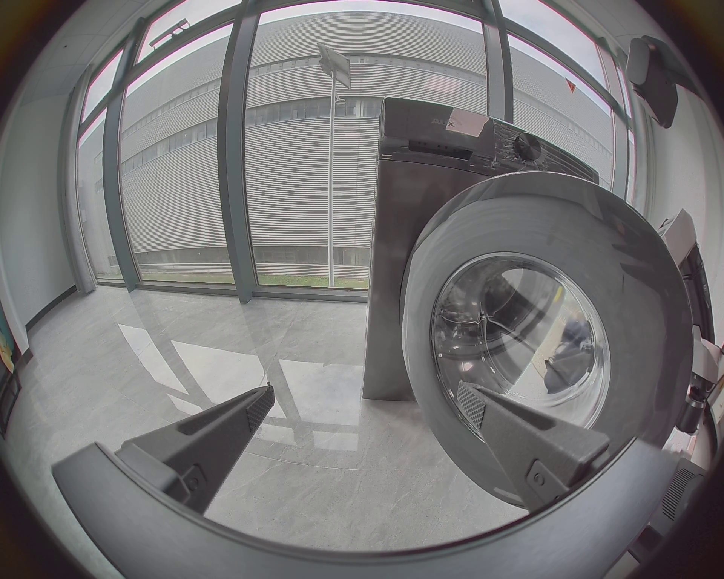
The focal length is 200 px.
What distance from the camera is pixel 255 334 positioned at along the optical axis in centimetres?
92.6

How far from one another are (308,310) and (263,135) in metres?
1.067

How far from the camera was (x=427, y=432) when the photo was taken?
534 millimetres

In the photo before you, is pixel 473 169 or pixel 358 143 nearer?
pixel 473 169

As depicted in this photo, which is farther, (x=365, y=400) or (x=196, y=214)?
(x=196, y=214)

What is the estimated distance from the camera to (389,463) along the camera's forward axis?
0.449m

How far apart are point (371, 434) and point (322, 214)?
1.071m

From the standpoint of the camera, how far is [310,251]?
3.887ft

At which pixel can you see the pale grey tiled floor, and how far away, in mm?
(225, 339), 870 mm

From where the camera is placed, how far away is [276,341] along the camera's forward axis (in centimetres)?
89.3

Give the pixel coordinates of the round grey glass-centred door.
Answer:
[527, 225]

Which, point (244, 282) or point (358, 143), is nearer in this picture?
point (358, 143)

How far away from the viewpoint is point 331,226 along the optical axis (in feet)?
3.641

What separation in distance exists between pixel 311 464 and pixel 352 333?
0.626 meters

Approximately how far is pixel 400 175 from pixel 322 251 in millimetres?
916

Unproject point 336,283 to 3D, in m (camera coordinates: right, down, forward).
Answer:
(-0.161, -0.036, 1.284)

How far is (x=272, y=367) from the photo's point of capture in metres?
0.754

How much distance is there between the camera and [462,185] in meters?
0.318

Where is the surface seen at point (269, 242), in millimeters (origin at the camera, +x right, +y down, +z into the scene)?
(-579, -297, 1160)
